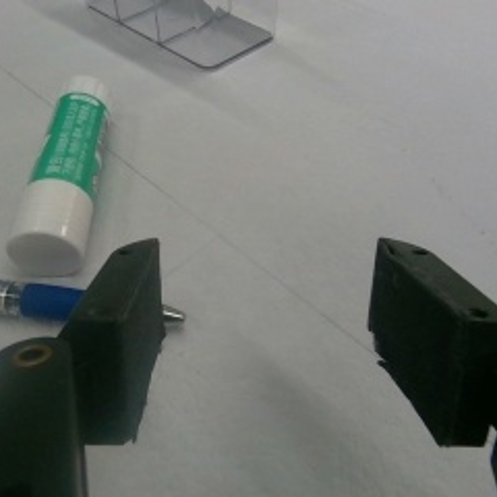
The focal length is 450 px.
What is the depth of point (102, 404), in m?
0.073
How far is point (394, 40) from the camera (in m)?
0.271
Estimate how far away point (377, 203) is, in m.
0.188
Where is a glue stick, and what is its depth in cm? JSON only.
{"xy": [54, 212], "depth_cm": 15.5}
